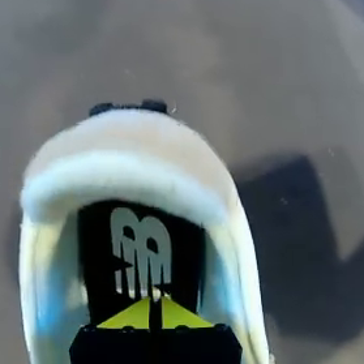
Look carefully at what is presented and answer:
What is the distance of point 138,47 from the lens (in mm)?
170

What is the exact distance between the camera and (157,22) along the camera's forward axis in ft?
0.56

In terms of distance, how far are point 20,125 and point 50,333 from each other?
0.449ft

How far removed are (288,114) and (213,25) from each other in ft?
0.27

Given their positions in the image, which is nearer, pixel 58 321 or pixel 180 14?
pixel 58 321

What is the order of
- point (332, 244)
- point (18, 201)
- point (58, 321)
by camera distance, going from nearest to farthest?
point (58, 321) < point (18, 201) < point (332, 244)

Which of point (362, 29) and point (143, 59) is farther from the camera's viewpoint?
point (362, 29)

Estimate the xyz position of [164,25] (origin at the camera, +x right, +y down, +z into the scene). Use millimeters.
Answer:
(-10, -111, 172)

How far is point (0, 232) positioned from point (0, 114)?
0.08 meters

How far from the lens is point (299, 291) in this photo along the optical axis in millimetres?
176

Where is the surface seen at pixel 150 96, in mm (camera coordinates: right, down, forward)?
(-19, -55, 170)

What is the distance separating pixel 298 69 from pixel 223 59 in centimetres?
5.8

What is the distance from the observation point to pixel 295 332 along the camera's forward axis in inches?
6.91

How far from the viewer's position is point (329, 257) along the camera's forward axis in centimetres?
18.0

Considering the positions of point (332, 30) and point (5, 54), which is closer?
point (5, 54)

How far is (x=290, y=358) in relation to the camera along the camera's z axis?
17.5 centimetres

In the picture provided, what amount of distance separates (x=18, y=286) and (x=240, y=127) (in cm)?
18.6

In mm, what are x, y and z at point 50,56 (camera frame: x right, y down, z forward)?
(-90, -89, 163)

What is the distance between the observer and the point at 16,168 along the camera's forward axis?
15.9cm

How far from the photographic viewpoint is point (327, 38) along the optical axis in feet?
0.61

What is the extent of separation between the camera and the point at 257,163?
0.18 meters

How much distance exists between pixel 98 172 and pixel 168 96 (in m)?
0.11

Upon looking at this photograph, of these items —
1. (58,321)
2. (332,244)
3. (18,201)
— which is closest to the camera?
(58,321)
